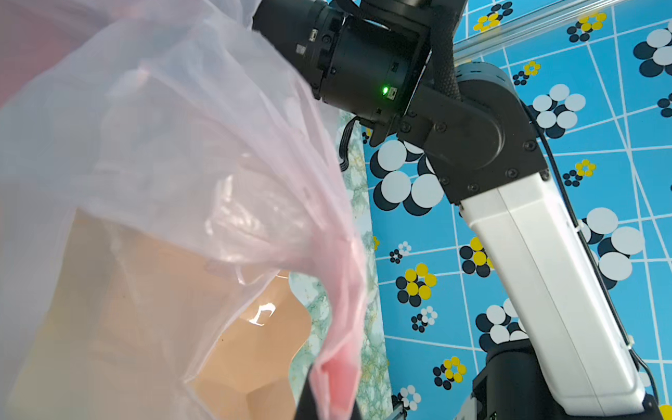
Depth reading at pixel (667,3)?
Answer:
Approximately 655 mm.
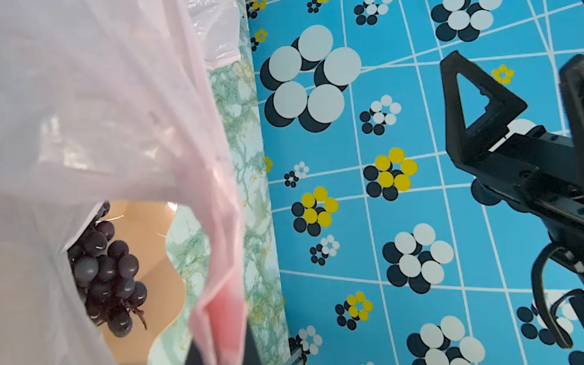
Depth reading at pixel (507,235)?
Answer:
Approximately 756 mm.
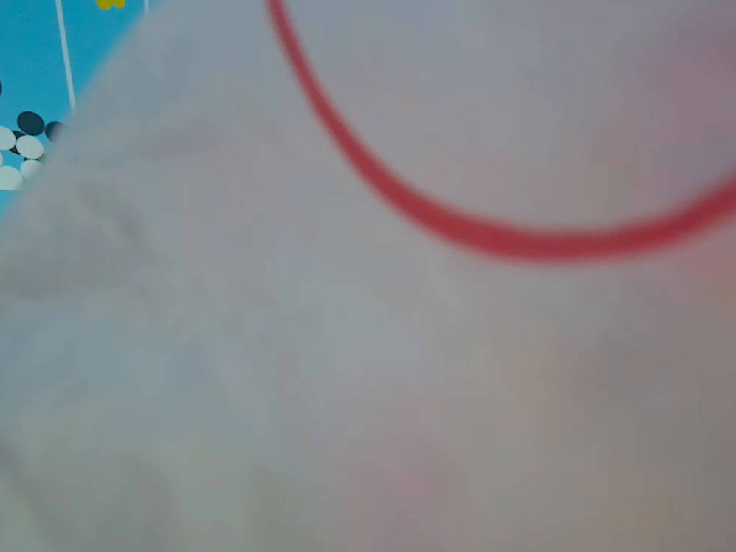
Depth reading at pixel (47,130)?
Answer:
Approximately 577 mm.
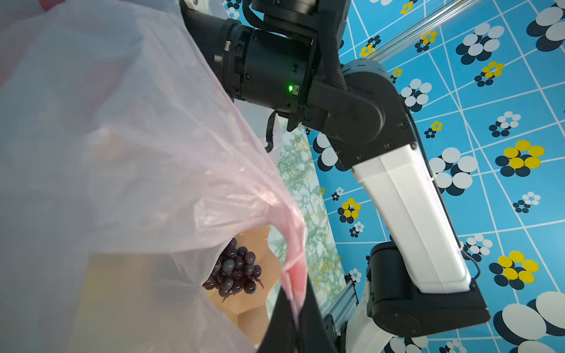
Depth reading at pixel (264,13)?
Answer:
Approximately 146 mm.
